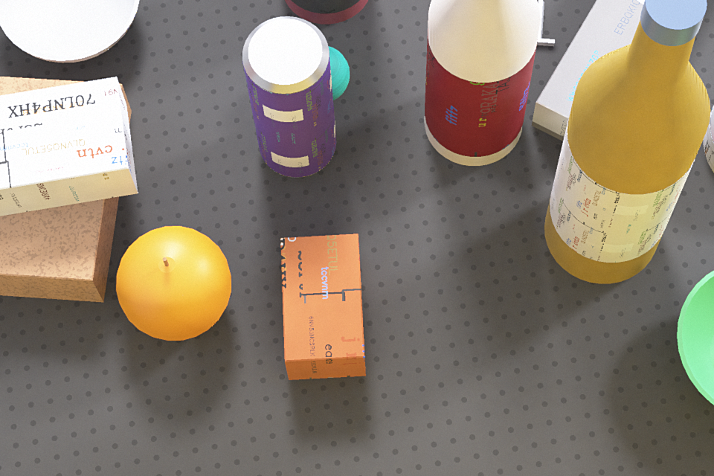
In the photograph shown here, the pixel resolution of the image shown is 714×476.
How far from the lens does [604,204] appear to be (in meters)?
0.922

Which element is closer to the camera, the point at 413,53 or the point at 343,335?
the point at 343,335

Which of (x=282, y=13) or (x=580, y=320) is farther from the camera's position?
(x=282, y=13)

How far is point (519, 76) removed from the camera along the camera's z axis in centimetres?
96.8

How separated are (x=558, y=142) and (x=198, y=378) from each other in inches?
11.48

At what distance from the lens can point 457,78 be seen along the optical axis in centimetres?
96.1

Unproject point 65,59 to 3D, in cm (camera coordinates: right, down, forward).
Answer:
(-19.9, -12.2, 107.5)

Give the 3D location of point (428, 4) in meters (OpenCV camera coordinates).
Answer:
(0.051, -0.165, 1.119)

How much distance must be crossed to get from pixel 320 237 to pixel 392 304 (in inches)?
2.73

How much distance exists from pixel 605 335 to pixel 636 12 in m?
0.223

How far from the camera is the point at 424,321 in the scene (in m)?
1.033

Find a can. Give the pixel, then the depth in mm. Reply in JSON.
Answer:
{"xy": [291, 95], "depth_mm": 954}

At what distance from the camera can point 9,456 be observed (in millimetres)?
1006

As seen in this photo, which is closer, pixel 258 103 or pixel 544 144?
pixel 258 103

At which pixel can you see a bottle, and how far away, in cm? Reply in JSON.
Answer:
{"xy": [628, 147], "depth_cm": 85.8}

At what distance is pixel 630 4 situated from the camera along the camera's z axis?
107.3 cm

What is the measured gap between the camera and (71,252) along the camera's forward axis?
1.010 meters

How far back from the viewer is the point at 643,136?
0.850m

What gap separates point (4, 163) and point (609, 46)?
0.406 metres
